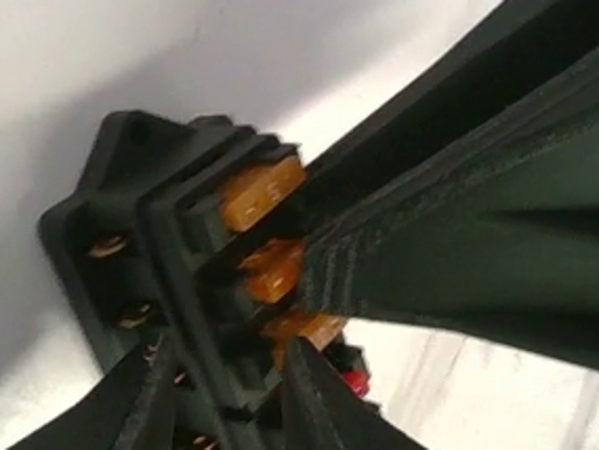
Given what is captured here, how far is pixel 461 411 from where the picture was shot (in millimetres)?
276

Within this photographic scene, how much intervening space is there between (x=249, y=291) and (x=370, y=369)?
93mm

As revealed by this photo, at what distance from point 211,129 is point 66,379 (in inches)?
2.21

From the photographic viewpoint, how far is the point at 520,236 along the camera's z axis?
136 mm

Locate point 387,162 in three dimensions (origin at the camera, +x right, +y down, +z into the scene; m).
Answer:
(0.016, -0.012, 0.157)

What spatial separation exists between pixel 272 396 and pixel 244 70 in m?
0.07

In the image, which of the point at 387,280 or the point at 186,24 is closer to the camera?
the point at 387,280

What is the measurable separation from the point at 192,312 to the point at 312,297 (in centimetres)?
2.2

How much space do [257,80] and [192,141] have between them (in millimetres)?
37

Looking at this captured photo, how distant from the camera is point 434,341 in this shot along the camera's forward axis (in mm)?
261

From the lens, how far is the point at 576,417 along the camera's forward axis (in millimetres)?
357

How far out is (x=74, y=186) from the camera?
15.2 cm

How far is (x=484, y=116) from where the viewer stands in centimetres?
15.1

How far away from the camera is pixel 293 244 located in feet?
0.51

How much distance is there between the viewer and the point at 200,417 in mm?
158

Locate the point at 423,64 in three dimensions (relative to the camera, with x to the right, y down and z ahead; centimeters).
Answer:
(3.6, -4.7, 24.6)

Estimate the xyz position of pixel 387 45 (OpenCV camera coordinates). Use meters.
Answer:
(0.024, -0.050, 0.232)

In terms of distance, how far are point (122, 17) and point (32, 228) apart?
4.6cm

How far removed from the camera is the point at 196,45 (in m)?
0.17
